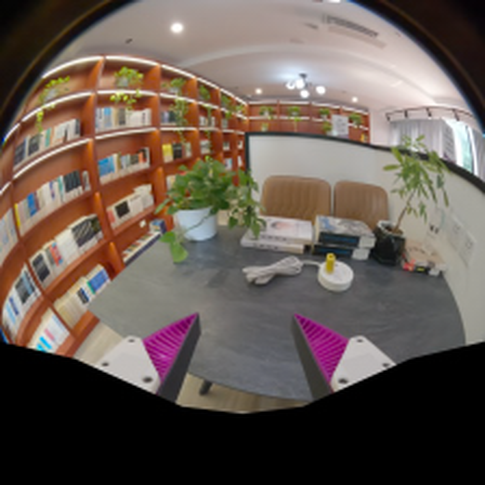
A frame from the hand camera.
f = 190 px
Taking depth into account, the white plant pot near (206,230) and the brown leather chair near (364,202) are 97.3 centimetres apart.
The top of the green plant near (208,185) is 27.3 centimetres above the table.
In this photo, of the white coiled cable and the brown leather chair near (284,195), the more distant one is the brown leather chair.
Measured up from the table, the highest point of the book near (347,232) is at 8.8 centimetres.
